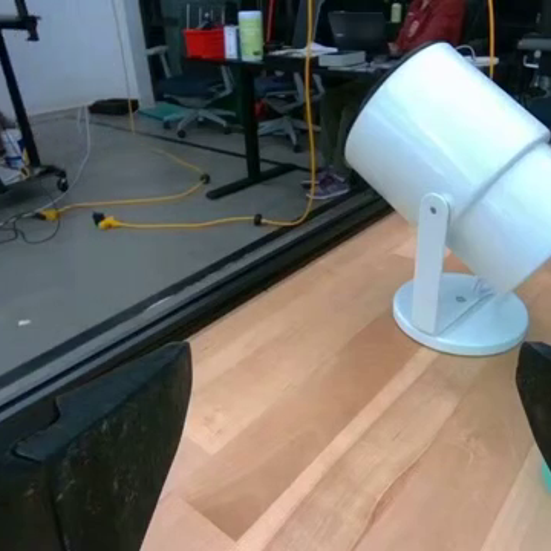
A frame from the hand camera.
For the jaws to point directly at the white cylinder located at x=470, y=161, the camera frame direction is up.
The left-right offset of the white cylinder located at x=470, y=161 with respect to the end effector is 8.3 cm to the right.
